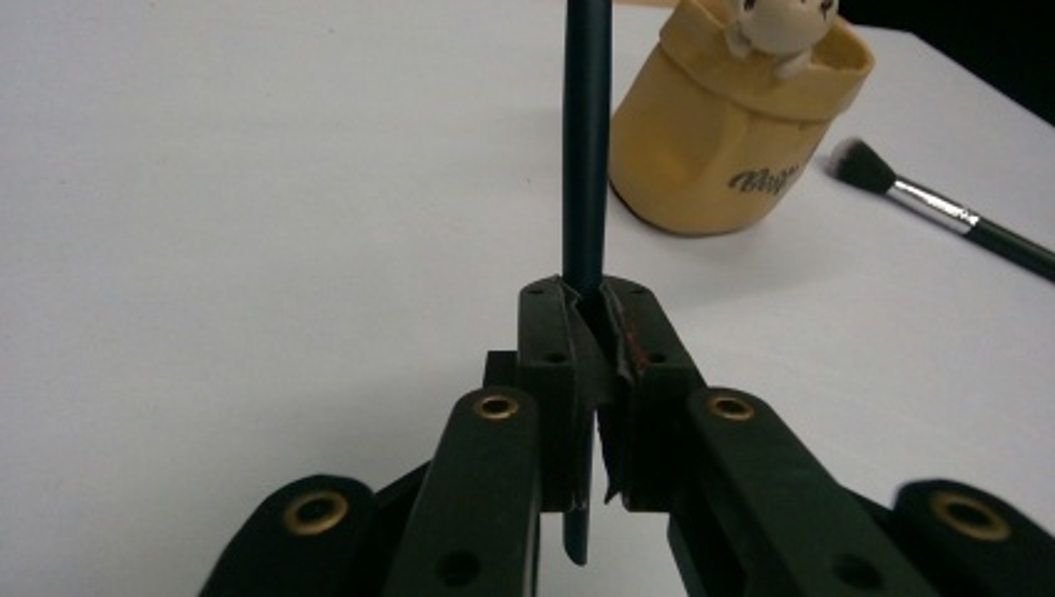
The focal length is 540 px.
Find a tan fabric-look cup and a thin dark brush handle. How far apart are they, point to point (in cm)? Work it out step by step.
Tan fabric-look cup: pixel (732, 138), depth: about 19.2 cm
Thin dark brush handle: pixel (585, 138), depth: about 8.0 cm
Gap across the image: about 7.2 cm
Depth gap = 19.2 - 8.0 = 11.2 cm
Straight-line distance = sqrt(gap across the image^2 + depth gap^2) = sqrt(7.2^2 + 11.2^2) = 13.3 cm
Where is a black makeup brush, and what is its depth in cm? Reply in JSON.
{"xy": [956, 217], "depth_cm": 28.4}
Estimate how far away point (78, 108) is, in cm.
18.8
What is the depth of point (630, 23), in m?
0.376
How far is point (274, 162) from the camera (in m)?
0.196
